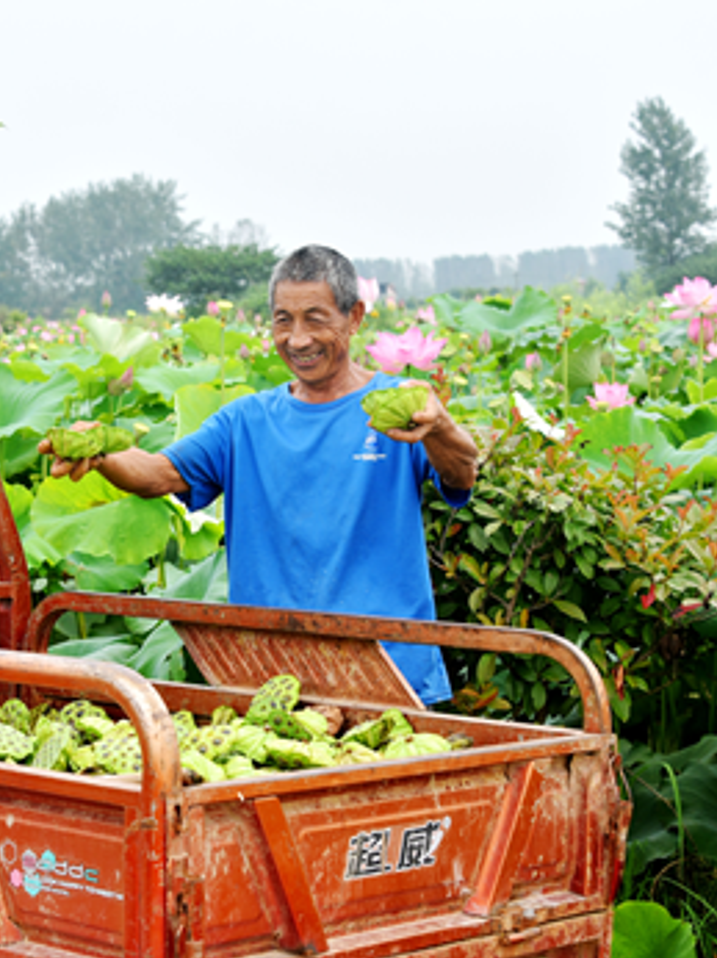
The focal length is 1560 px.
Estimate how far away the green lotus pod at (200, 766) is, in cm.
270.9
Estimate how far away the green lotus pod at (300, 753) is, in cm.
296.5
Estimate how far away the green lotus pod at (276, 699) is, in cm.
355.5
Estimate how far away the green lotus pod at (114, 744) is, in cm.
293.5
